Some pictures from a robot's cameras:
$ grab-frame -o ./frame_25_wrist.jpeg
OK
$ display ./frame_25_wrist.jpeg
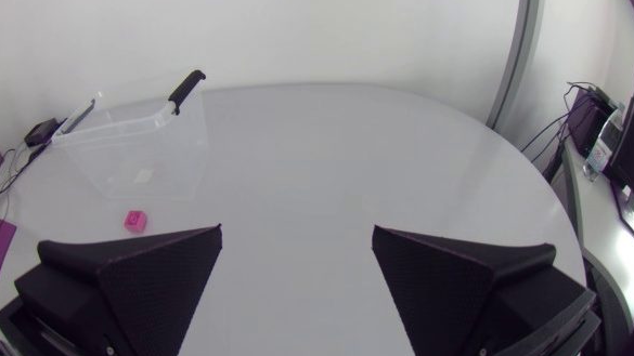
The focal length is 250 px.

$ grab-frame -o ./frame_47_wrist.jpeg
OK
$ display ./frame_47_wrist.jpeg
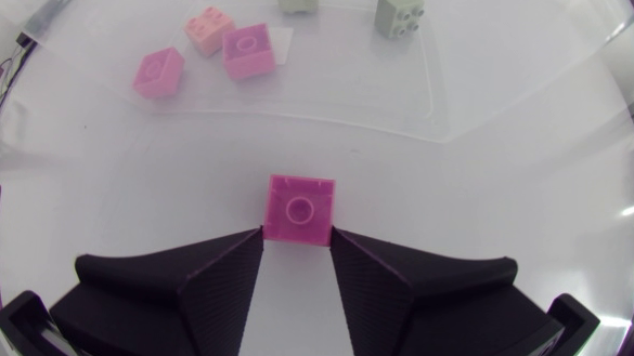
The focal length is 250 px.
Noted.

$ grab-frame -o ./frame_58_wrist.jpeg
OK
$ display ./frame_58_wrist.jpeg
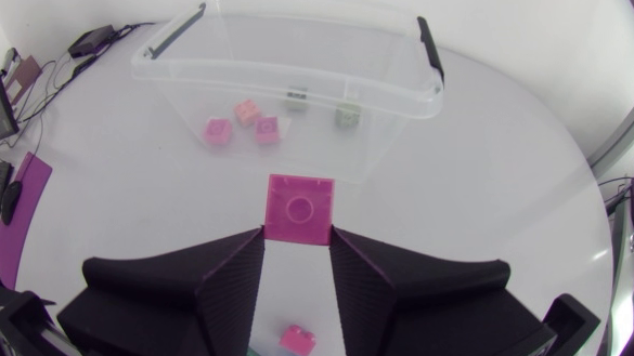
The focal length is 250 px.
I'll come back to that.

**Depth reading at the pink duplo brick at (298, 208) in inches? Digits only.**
4.3

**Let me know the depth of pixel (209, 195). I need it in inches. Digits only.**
11.7

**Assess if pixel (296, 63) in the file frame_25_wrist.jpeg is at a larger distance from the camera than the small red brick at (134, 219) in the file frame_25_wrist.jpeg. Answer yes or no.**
Yes.

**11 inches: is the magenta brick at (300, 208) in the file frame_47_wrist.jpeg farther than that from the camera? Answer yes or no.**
No.

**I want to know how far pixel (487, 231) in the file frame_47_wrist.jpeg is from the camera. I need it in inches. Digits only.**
5.1

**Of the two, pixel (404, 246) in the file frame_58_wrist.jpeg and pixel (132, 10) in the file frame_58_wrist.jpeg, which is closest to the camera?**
pixel (404, 246) in the file frame_58_wrist.jpeg

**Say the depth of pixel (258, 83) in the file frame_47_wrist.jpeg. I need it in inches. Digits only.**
6.1

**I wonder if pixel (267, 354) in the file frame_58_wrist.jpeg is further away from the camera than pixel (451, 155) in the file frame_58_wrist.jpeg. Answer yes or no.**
No.

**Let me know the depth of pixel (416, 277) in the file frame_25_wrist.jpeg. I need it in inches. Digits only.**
2.8

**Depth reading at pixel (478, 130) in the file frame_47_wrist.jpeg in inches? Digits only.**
5.8

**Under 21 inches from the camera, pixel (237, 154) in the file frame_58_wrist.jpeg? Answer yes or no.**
Yes.

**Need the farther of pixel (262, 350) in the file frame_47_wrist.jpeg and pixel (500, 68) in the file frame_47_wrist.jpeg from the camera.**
pixel (500, 68) in the file frame_47_wrist.jpeg

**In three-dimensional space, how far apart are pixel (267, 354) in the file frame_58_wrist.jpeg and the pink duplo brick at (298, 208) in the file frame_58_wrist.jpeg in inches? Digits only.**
8.2

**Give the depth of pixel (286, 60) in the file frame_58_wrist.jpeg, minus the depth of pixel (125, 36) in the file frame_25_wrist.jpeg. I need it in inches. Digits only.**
-6.6

